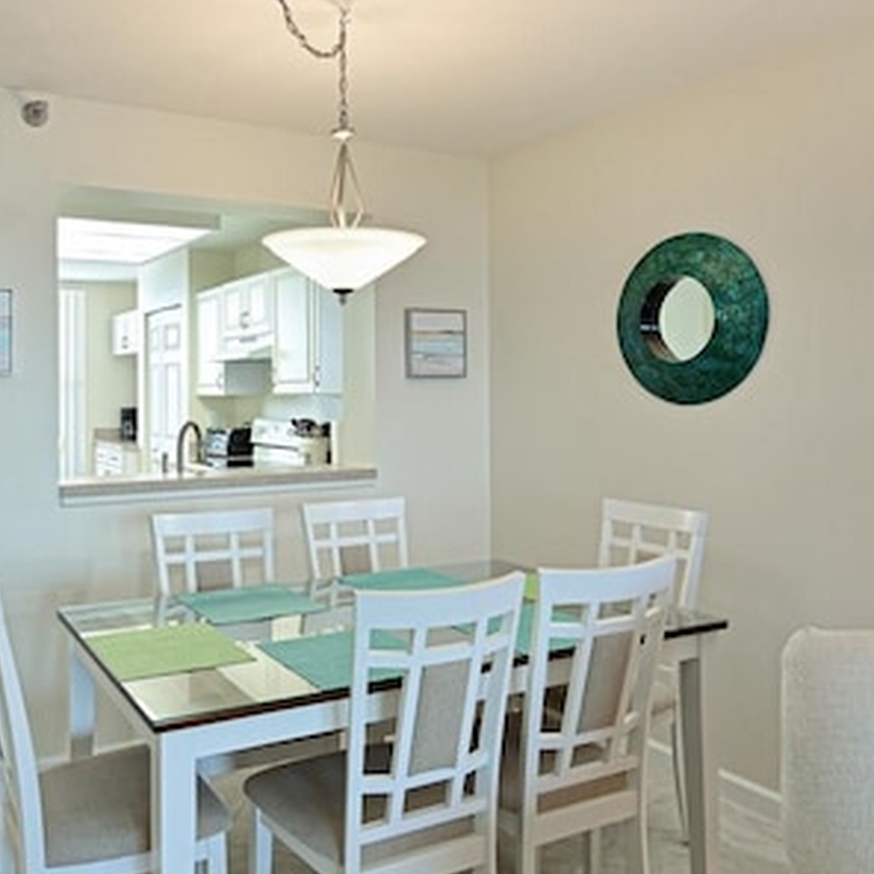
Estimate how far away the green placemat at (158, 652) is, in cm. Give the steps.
Edge pixels: (100, 662), (238, 641)
Physical size ≈ 32.8 cm
Size in the image = sqrt((238 - 100)^2 + (662 - 641)^2) = 140 px
Focal length ≈ 900 px
Distance from the camera = focal length * physical size / size in the image = 900 * 32.8 / 140 = 210.9 cm
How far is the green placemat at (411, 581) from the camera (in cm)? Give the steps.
Edge pixels: (338, 581), (468, 581)
Physical size ≈ 41.1 cm
Size in the image = 468 - 338 = 130 px
Distance from the camera = focal length * physical size / size in the image = 900 * 41.1 / 130 = 284.5 cm
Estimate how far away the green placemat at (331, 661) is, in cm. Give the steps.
Edge pixels: (271, 657), (403, 642)
Physical size ≈ 31.0 cm
Size in the image = sqrt((403 - 271)^2 + (657 - 642)^2) = 133 px
Distance from the camera = focal length * physical size / size in the image = 900 * 31.0 / 133 = 209.8 cm
